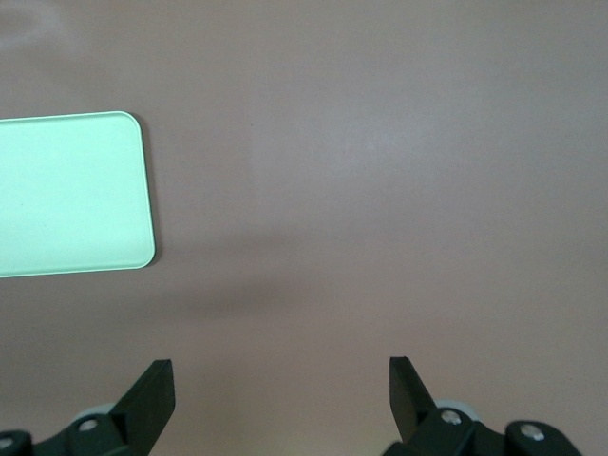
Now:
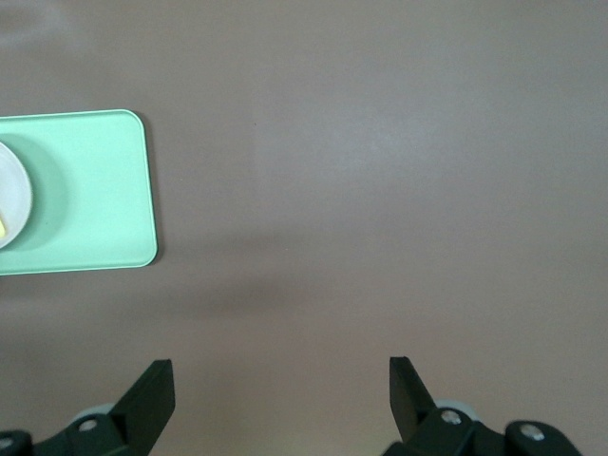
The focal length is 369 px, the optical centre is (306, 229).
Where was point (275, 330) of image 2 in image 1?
[274, 330]
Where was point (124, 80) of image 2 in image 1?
[121, 81]
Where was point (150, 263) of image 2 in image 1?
[148, 264]
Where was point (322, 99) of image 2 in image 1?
[318, 99]
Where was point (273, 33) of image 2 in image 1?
[268, 34]
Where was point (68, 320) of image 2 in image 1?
[67, 322]
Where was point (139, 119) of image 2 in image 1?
[135, 120]
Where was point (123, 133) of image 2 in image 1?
[119, 135]
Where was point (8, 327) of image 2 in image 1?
[6, 329]
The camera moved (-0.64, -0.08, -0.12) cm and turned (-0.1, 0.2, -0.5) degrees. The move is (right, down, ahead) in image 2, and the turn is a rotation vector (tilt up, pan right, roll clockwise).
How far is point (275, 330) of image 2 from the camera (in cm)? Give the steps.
Same point in image 1: (274, 330)
Lens distortion: small
Corrected for the turn = (274, 330) rotated by (0.1, -0.2, 0.5) degrees = (272, 329)
Disparity in x = 272 − 275 = -3 px, too small to triangulate
Depth ≈ 65.5 cm
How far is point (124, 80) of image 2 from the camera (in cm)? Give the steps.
Same point in image 1: (121, 81)
Lens distortion: small
Corrected for the turn = (121, 81) rotated by (0.1, -0.2, 0.5) degrees = (121, 78)
Disparity in x = 121 − 124 = -3 px, too small to triangulate
Depth ≈ 59.7 cm
